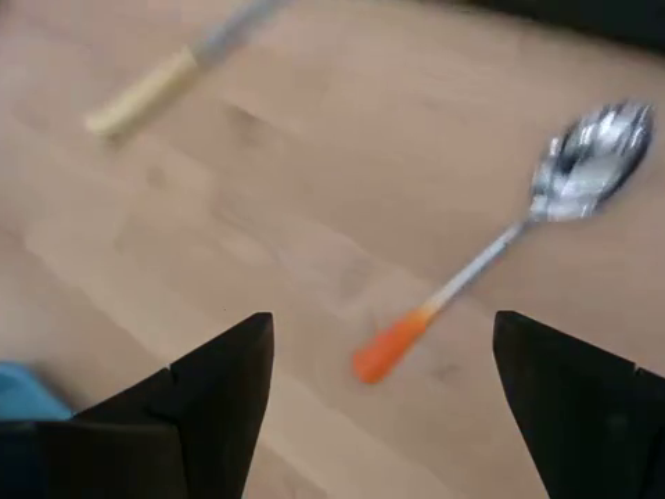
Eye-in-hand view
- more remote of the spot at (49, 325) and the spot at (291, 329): the spot at (49, 325)
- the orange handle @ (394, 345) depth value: 10 inches
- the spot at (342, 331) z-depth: 11 inches
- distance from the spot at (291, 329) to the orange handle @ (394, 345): 3 inches
